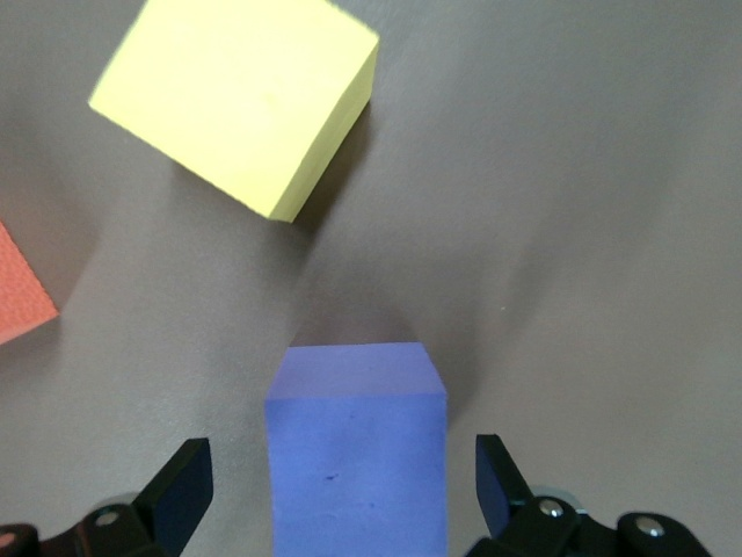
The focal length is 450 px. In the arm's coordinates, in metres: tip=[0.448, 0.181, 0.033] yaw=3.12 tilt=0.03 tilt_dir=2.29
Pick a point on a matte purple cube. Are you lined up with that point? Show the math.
Matte purple cube: at (355, 457)
Where the gripper would land: (344, 443)
Gap right in the image ~ 0.005 m
Gap up in the image ~ 0.006 m (measured parallel to the ground, though from here the point appears below the landing spot)
Image right, in the arm's axes = (cos(yaw), sin(yaw)) = (cos(3.12), sin(3.12)) = (-1.000, 0.022)
Image up, in the arm's axes = (-sin(yaw), cos(yaw)) = (-0.022, -1.000)
Move = gap right * image right + gap up * image up = 0.005 * (-1.000, 0.022) + 0.006 * (-0.022, -1.000) = (-0.005, -0.006) m
Goal = tip + move = (0.448, 0.181) + (-0.005, -0.006) = (0.443, 0.175) m
Length of the move = sqrt((-0.005)**2 + (-0.006)**2) = 0.008 m
Lined up (within 0.02 m)? 0.008 < 0.02, so yes
